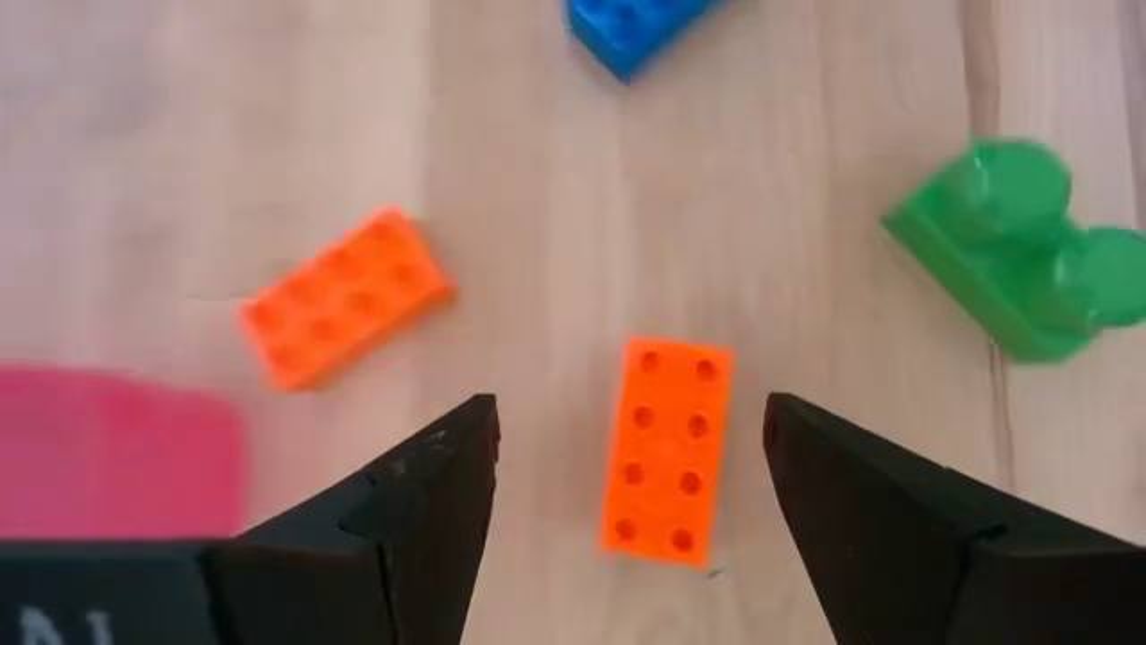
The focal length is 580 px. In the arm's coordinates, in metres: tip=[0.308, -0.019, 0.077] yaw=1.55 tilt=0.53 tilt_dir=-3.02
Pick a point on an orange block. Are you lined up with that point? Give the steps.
Orange block: at (667, 450)
Going straight down, the gripper lands at: (630, 431)
Offset right in the image ≈ 0.010 m
Offset up in the image ≈ -0.006 m
Image right, in the arm's axes = (cos(yaw), sin(yaw)) = (cos(1.55), sin(1.55)) = (0.021, 1.000)
Image up, in the arm's axes = (-sin(yaw), cos(yaw)) = (-1.000, 0.021)
Move = offset right × image right + offset up × image up = 0.010 × (0.021, 1.000) + (-0.006) × (-1.000, 0.021) = (0.006, 0.010) m
New position = tip + move = (0.308, -0.019) + (0.006, 0.010) = (0.314, -0.009) m
Length of the move = √(0.006² + 0.010²) = 0.012 m
Lined up (within 0.02 m)? 0.012 < 0.02, so yes
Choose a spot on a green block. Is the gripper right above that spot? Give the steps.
Green block: at (1012, 253)
Going straight down, the gripper lands at: (630, 431)
Offset right in the image ≈ 0.107 m
Offset up in the image ≈ 0.048 m
Image right, in the arm's axes = (cos(yaw), sin(yaw)) = (cos(1.55), sin(1.55)) = (0.021, 1.000)
Image up, in the arm's axes = (-sin(yaw), cos(yaw)) = (-1.000, 0.021)
Move = offset right × image right + offset up × image up = 0.107 × (0.021, 1.000) + 0.048 × (-1.000, 0.021) = (-0.046, 0.108) m
New position = tip + move = (0.308, -0.019) + (-0.046, 0.108) = (0.262, 0.089) m
Length of the move = √((-0.046)² + 0.108²) = 0.117 m
Lined up (within 0.02 m)? 0.117 ≥ 0.02, so no
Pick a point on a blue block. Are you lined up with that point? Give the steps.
Blue block: at (627, 27)
Going straight down, the gripper lands at: (630, 431)
Offset right in the image ≈ 0.001 m
Offset up in the image ≈ 0.128 m
Image right, in the arm's axes = (cos(yaw), sin(yaw)) = (cos(1.55), sin(1.55)) = (0.021, 1.000)
Image up, in the arm's axes = (-sin(yaw), cos(yaw)) = (-1.000, 0.021)
Move = offset right × image right + offset up × image up = 0.001 × (0.021, 1.000) + 0.128 × (-1.000, 0.021) = (-0.128, 0.004) m
New position = tip + move = (0.308, -0.019) + (-0.128, 0.004) = (0.180, -0.015) m
Length of the move = √((-0.128)² + 0.004²) = 0.128 m
Lined up (within 0.02 m)? 0.128 ≥ 0.02, so no
